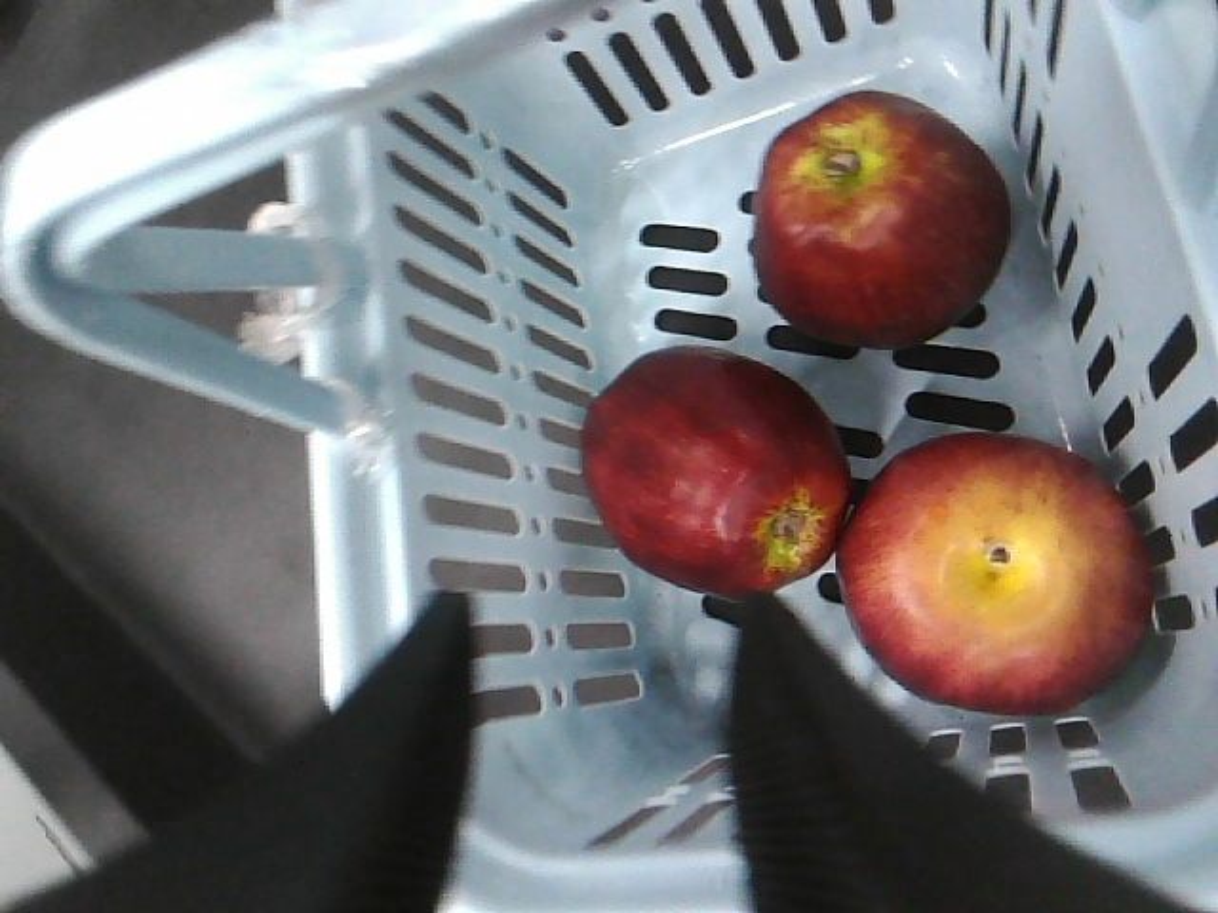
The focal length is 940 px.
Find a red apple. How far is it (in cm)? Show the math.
Position in the image: (716, 474)
Endpoints: (582, 430), (843, 513)
Span in pixels = √((843 - 582)² + (513 - 430)²) = 274 px
Real span ≈ 8.3 cm
Depth = focal length × real span / span in pixels = 940 × 8.3 / 274 = 28.5 cm
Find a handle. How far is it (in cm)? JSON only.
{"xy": [242, 103], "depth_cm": 12.0}
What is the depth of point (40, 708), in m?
0.355
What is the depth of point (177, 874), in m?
0.061
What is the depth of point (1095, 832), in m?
0.158
